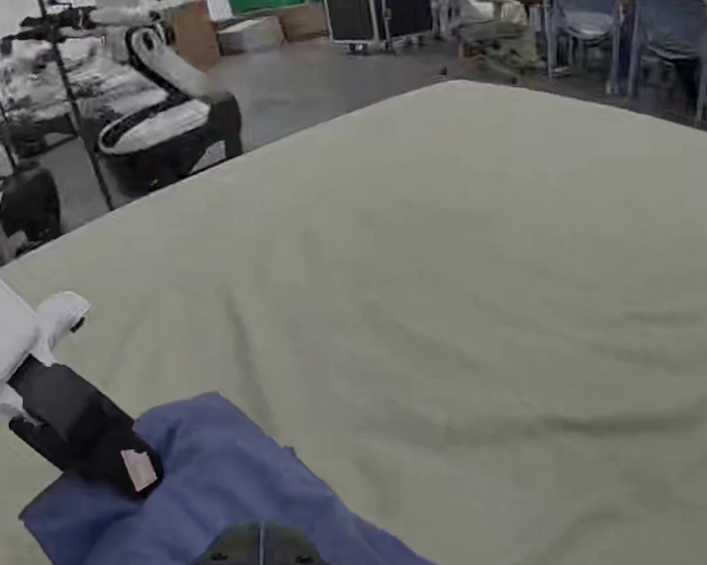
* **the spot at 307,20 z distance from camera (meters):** 7.00
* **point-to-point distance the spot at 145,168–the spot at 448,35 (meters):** 2.53
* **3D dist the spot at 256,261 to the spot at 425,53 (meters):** 4.98
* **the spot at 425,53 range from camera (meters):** 4.92
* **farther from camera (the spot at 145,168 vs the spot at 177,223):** spot at 145,168
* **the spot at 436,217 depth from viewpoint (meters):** 0.70
